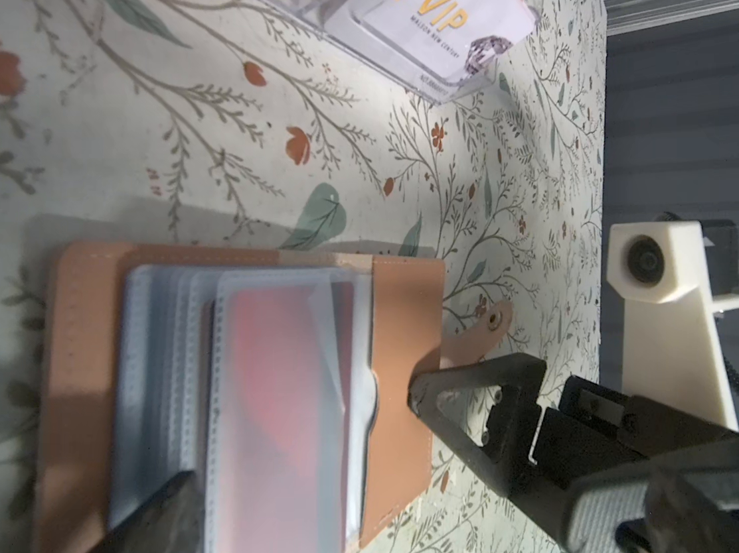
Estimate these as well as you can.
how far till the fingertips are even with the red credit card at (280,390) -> That'd be 3.0 cm.
